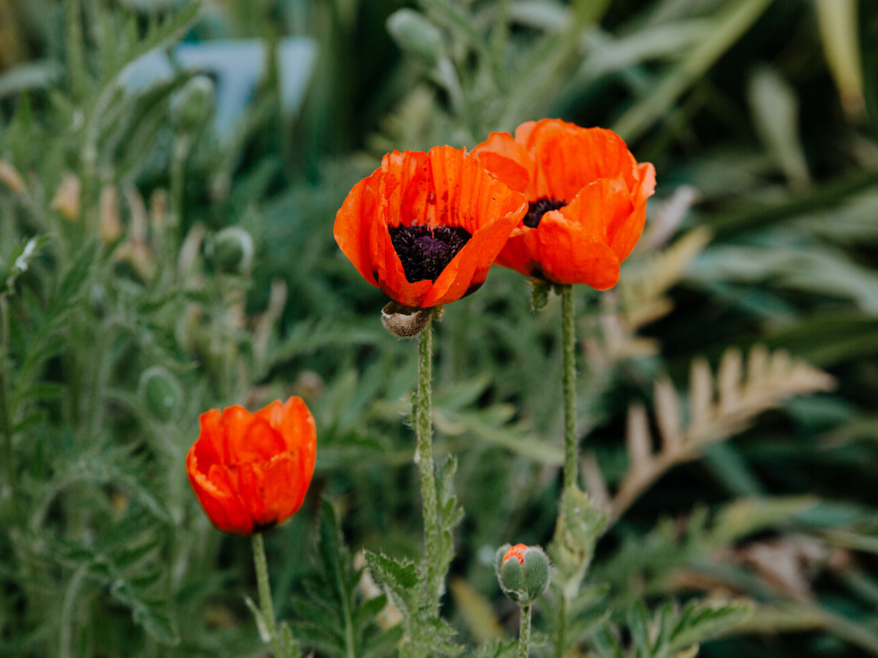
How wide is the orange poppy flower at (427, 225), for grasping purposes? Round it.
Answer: approximately 0.09 meters
